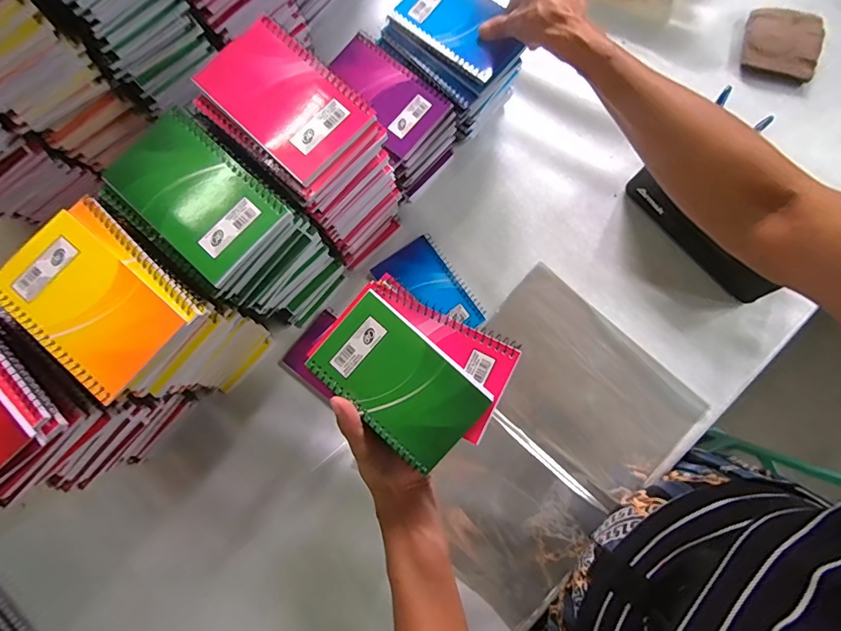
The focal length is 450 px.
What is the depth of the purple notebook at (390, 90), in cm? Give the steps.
Edge pixels: (337, 55), (429, 136)
Physical span ≈ 13.0 cm
Span in pixels = √((429 - 337)² + (136 - 55)²) = 123 px
Depth = focal length · physical span / span in pixels = 450 · 13.0 / 123 = 47.6 cm
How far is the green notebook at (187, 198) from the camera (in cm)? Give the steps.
Edge pixels: (135, 142), (253, 251)
Physical span ≈ 12.6 cm
Span in pixels = √((253 - 135)² + (251 - 142)²) = 161 px
Depth = focal length · physical span / span in pixels = 450 · 12.6 / 161 = 35.2 cm
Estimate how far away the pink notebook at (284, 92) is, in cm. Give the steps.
Edge pixels: (228, 45), (343, 151)
Physical span ≈ 12.6 cm
Span in pixels = √((343 - 228)² + (151 - 45)²) = 156 px
Depth = focal length · physical span / span in pixels = 450 · 12.6 / 156 = 36.3 cm
